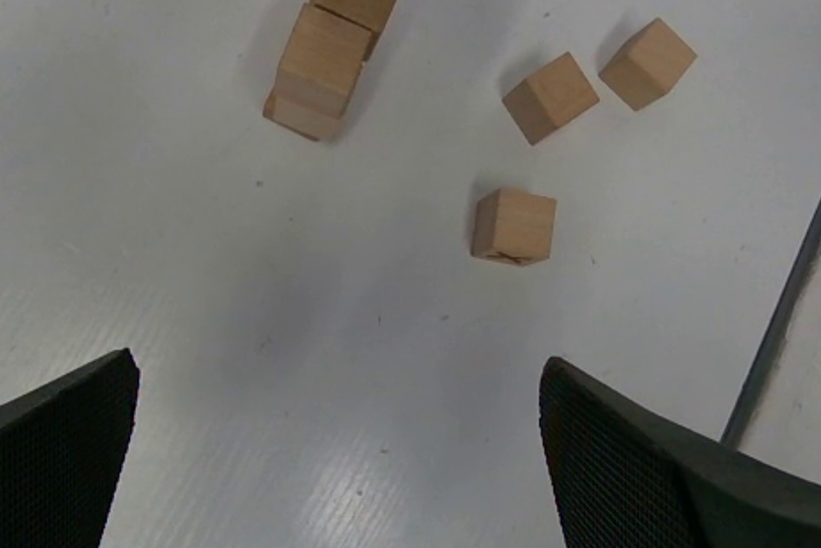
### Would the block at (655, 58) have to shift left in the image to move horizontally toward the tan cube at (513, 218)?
yes

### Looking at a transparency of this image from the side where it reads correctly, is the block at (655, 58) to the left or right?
right

